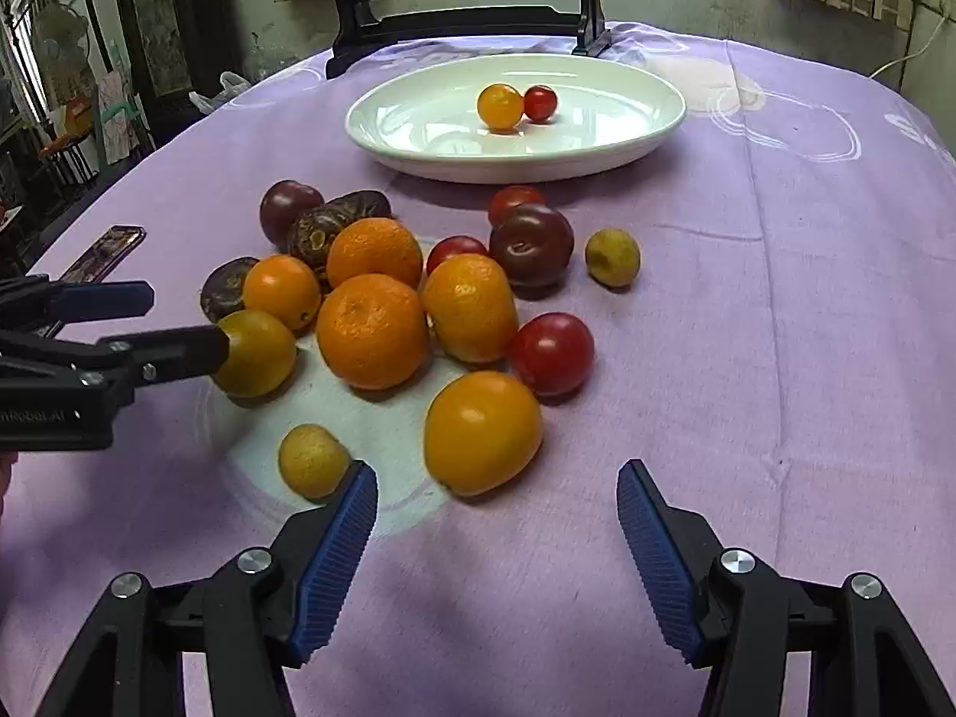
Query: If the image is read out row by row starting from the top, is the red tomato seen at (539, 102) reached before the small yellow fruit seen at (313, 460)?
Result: Yes.
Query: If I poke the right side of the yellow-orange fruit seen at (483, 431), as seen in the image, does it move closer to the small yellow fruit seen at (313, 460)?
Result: Yes.
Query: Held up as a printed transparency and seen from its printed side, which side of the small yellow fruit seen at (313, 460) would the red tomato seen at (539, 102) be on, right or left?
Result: Right.
